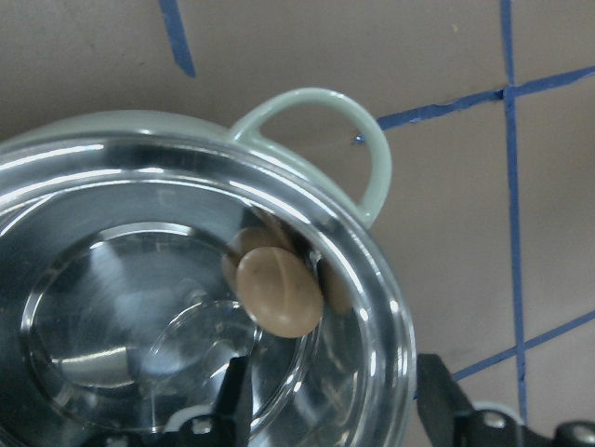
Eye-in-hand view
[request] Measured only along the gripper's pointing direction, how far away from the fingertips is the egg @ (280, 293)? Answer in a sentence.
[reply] In the pointing direction, the distance still to close between the jaws and the egg @ (280, 293) is 8.5 cm.
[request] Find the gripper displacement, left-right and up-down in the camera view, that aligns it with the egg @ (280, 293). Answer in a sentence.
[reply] To line the gripper up with the egg @ (280, 293), it should move 2.4 cm left and 1.0 cm up.
